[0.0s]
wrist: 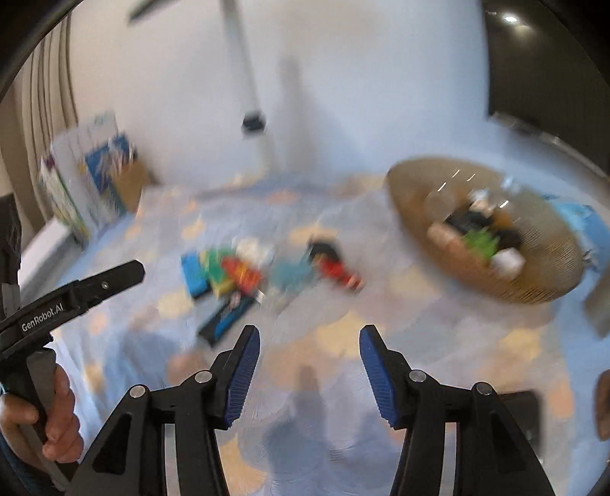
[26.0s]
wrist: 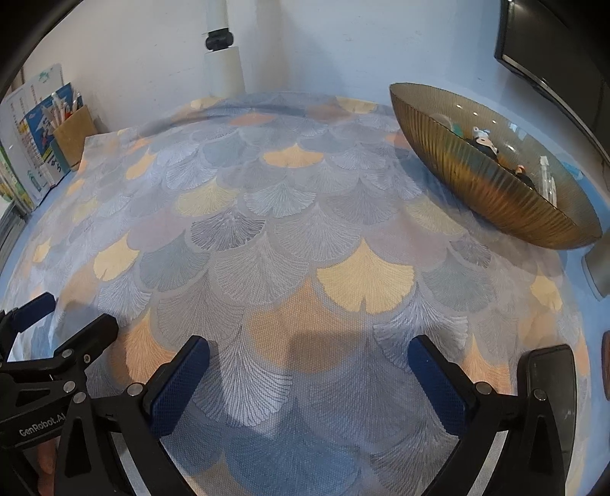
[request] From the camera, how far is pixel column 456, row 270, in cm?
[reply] About 13.4cm.
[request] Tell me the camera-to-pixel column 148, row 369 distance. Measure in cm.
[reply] The camera is 10.1cm from pixel column 148, row 369.
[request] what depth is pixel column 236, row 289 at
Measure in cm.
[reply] About 12.9cm.
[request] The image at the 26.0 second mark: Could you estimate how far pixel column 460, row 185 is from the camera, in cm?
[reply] Around 13.5cm.
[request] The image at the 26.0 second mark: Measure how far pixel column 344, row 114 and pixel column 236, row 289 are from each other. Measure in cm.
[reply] About 24.9cm apart.
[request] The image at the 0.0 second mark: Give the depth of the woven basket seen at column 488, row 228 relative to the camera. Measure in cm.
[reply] That's 24.1cm.
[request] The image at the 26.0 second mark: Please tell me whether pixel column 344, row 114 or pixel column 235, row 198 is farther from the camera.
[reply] That would be pixel column 344, row 114.
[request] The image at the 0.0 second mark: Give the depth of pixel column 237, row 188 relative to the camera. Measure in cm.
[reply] Depth: 35.5cm.
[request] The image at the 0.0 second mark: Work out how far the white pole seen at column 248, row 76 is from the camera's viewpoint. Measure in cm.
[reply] Approximately 30.1cm.
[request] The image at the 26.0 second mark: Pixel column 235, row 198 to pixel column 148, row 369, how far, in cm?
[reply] Roughly 13.7cm.
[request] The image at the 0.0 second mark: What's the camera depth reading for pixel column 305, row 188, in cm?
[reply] 34.0cm from the camera.
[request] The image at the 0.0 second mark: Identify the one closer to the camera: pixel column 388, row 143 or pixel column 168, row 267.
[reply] Pixel column 168, row 267, by the look of it.
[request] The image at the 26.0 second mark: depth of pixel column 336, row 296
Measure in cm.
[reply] 12.7cm or so.
